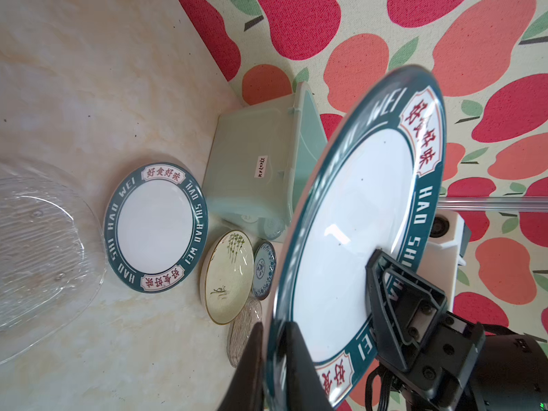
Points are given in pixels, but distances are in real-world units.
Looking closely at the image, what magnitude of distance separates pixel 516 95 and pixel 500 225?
464 millimetres

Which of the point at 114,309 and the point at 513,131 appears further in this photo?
the point at 513,131

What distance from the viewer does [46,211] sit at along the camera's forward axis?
23.5 cm

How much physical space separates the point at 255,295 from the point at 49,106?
53.7 cm

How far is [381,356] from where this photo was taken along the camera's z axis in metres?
0.167

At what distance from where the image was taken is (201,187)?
0.442 metres

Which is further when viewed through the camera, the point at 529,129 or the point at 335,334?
the point at 529,129

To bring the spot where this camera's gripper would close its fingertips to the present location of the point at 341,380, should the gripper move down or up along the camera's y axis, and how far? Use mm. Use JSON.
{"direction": "down", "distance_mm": 58}

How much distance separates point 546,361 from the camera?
0.603 ft

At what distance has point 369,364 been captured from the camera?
0.173 meters

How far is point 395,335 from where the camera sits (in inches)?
6.29

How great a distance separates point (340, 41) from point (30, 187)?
49.6cm

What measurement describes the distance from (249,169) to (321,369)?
310mm

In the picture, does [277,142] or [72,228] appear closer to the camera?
[72,228]

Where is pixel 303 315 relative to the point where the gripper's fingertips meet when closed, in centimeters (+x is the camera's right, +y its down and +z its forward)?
(1.5, 0.1, 1.8)

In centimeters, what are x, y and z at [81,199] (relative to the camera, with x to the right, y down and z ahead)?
(-22.0, -0.6, 26.4)

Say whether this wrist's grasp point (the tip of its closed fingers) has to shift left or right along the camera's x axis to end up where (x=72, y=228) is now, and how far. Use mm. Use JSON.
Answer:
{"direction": "left", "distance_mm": 224}

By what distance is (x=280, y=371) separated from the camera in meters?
0.084

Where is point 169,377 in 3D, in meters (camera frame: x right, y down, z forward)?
(-0.172, 0.263, 0.382)

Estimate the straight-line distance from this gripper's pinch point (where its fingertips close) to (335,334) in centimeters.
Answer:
7.1

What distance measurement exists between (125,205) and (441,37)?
0.569 meters

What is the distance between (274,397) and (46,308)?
0.928ft

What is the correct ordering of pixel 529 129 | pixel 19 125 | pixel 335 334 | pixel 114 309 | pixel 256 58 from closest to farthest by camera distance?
pixel 335 334 < pixel 19 125 < pixel 114 309 < pixel 256 58 < pixel 529 129

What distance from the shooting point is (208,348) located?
0.469 meters

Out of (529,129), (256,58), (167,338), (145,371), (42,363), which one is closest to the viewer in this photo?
(42,363)

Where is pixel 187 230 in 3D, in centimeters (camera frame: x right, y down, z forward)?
(-15.2, 4.0, 40.3)

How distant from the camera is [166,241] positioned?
1.201 feet
